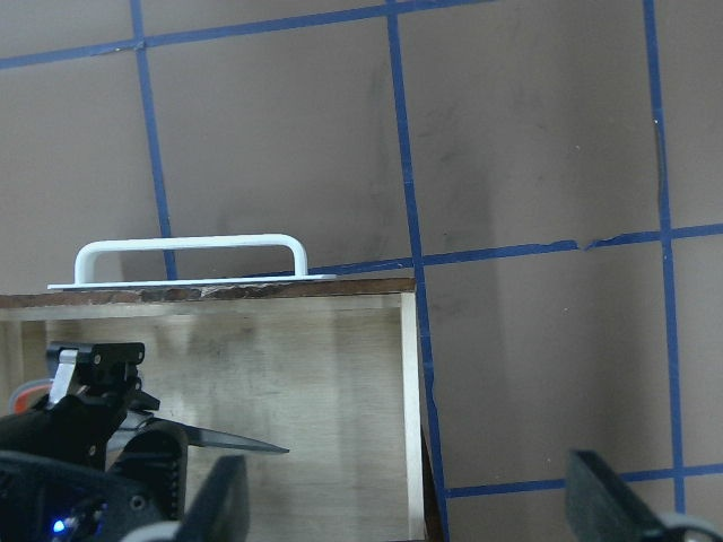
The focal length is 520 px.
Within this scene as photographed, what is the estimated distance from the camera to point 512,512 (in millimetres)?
532

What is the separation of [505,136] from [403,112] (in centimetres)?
10.0

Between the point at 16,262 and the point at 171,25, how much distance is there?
0.285 meters

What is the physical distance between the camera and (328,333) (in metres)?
0.397

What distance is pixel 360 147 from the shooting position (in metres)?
0.505

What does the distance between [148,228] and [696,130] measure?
0.538 m

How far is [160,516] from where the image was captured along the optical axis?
0.228 metres

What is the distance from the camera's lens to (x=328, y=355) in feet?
1.301

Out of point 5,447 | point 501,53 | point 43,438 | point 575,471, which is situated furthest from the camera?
point 501,53

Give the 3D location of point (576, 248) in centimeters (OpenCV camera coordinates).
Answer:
(20.2, -1.8, 50.5)

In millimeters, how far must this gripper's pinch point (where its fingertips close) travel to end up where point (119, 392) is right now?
214

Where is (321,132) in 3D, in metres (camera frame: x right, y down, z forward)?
(-0.045, -0.131, 0.505)

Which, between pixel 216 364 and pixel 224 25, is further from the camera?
pixel 224 25

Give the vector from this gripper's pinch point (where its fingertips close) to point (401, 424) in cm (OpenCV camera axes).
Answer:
(1.5, 5.9, 23.8)

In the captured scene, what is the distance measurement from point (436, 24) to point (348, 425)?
1.216 ft

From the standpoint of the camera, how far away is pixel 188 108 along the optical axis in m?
0.508

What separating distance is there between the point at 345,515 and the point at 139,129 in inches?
15.81

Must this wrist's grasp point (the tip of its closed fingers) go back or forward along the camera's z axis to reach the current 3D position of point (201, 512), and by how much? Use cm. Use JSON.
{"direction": "back", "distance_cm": 4.5}

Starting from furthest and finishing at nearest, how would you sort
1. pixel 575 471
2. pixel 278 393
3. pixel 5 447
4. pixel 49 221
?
pixel 49 221 → pixel 278 393 → pixel 5 447 → pixel 575 471

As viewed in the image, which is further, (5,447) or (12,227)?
(12,227)

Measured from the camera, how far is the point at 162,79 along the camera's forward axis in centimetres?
50.6

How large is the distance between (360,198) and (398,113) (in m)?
0.088

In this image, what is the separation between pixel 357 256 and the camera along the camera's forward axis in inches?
20.26

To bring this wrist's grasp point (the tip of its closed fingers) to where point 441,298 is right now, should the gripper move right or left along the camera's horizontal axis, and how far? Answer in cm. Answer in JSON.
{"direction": "right", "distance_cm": 6.1}

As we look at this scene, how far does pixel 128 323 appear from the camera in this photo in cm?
40.3

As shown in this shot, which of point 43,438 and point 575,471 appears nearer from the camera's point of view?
point 575,471

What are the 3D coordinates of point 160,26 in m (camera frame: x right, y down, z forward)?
(-0.200, -0.233, 0.503)
